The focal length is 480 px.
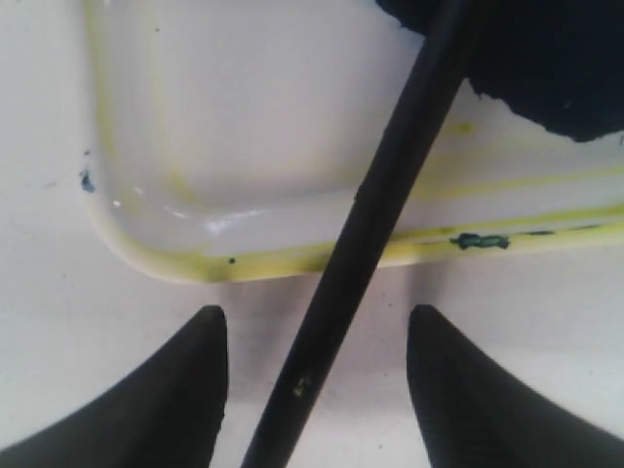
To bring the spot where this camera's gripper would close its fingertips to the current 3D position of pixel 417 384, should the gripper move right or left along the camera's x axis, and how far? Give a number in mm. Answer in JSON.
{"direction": "right", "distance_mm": 22}

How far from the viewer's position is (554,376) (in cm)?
12.8

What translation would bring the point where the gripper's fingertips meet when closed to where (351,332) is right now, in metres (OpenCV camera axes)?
(0.009, 0.001, 0.012)

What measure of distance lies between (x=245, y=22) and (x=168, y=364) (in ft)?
0.293

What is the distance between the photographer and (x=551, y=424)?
0.069 m

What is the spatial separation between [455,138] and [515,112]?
0.016 m

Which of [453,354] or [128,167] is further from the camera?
[128,167]

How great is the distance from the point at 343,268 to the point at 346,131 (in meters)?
0.037

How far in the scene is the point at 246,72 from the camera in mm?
130

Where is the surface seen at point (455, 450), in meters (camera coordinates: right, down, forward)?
(0.025, 0.042, 0.086)

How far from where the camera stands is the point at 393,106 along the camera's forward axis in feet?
0.415

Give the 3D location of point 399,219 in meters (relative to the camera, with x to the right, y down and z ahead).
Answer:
(0.023, 0.002, 0.124)

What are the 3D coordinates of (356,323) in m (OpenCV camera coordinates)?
(0.012, 0.031, 0.132)

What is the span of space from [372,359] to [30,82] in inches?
4.89

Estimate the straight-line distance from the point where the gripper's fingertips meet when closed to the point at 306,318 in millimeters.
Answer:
6

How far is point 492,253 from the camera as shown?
0.118 metres

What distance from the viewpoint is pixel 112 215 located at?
128mm

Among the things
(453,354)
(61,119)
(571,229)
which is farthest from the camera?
(61,119)

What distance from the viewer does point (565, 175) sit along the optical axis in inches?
4.87

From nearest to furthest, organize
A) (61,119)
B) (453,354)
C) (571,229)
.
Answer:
(453,354) < (571,229) < (61,119)

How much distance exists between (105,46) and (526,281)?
5.07 inches

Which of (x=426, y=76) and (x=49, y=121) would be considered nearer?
(x=426, y=76)

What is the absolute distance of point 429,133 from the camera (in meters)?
0.119

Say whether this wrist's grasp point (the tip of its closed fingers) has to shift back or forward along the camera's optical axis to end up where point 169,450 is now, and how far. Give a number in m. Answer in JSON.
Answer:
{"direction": "back", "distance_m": 0.043}

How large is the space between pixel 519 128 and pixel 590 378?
2.68 inches

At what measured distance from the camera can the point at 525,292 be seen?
0.418 feet

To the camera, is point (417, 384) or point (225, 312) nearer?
point (417, 384)
